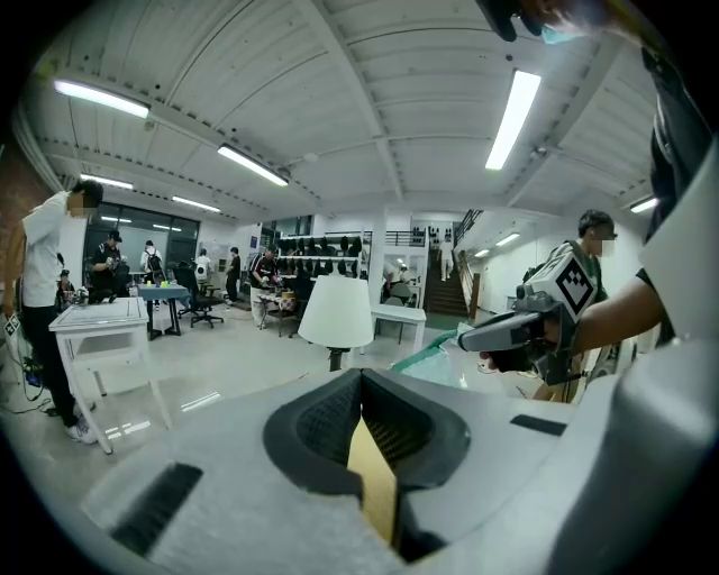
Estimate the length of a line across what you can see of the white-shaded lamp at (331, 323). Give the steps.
Physical size ~ 18.8 cm
Endpoints: (300, 323), (371, 323)
Size in the image = 371 - 300 = 71 px
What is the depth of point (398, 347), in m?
2.808
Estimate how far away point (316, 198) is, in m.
3.727
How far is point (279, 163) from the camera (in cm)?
237.1
